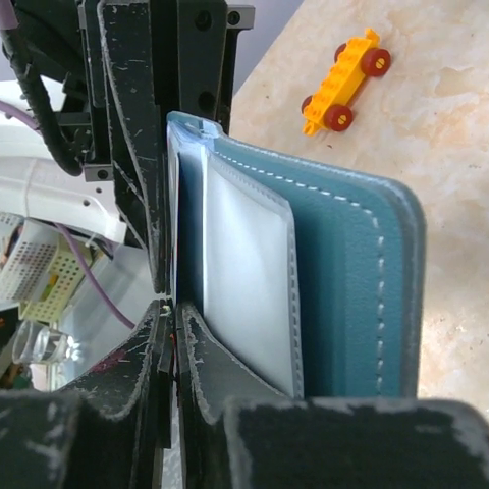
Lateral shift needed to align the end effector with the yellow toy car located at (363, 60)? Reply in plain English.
Just about 7.4 inches to the right.

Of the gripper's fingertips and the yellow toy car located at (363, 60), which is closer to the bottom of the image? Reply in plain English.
The gripper's fingertips are nearer the bottom of the image than the yellow toy car located at (363, 60).

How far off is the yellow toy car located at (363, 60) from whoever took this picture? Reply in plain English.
It's 17.6 inches away.

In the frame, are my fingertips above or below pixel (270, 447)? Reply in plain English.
In the frame, the fingertips are above pixel (270, 447).

